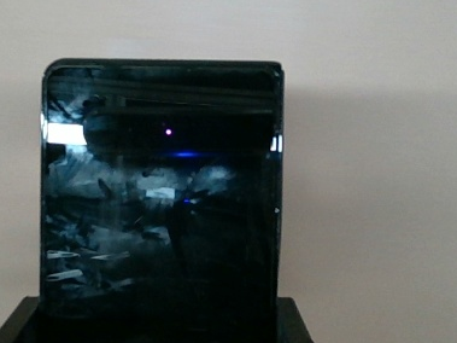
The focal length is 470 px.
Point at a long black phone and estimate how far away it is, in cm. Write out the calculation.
Position in the image: (163, 150)
Opposite edges: (41, 240), (279, 242)
Size in the image = √((279 − 41)² + (242 − 240)²) = 238 px
True size ≈ 6.7 cm
Depth = focal length × true size / size in the image = 470 × 6.7 / 238 = 13.2 cm
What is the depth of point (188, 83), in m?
0.13
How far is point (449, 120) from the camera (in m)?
0.23
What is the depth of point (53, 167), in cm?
13.0
